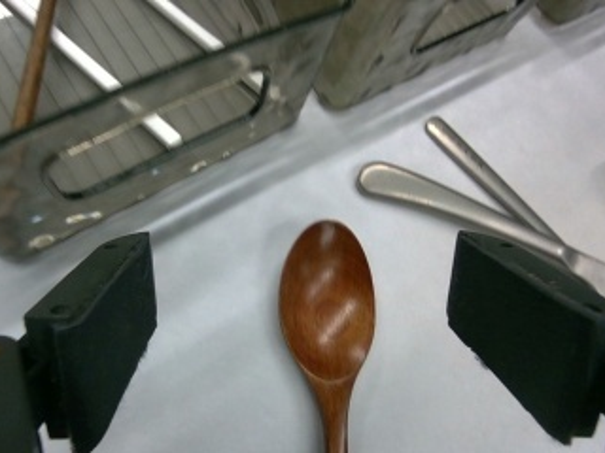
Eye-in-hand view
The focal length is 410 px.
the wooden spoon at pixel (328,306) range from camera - 168 mm
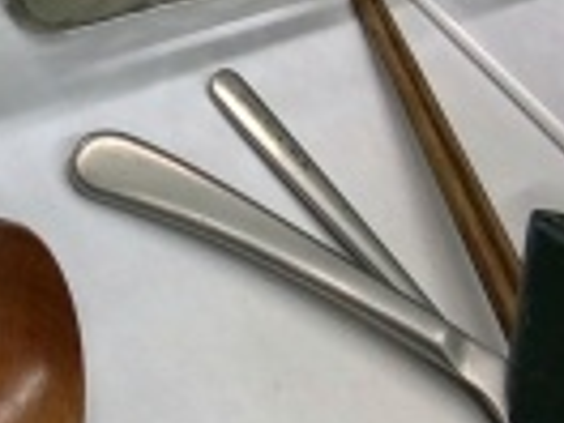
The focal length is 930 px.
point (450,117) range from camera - 322 mm
